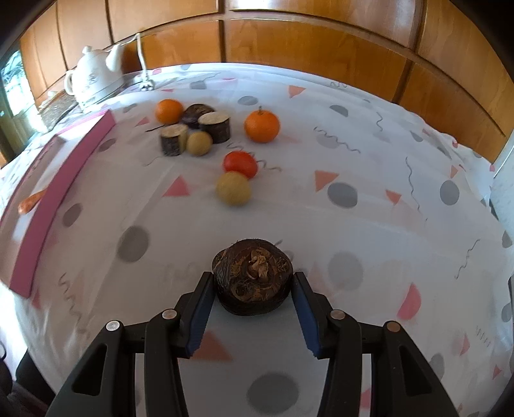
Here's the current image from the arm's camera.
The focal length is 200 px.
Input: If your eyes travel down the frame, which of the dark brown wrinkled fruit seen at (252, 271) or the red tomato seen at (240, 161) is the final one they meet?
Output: the dark brown wrinkled fruit
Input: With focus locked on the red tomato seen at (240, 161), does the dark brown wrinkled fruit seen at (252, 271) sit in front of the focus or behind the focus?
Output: in front of the focus
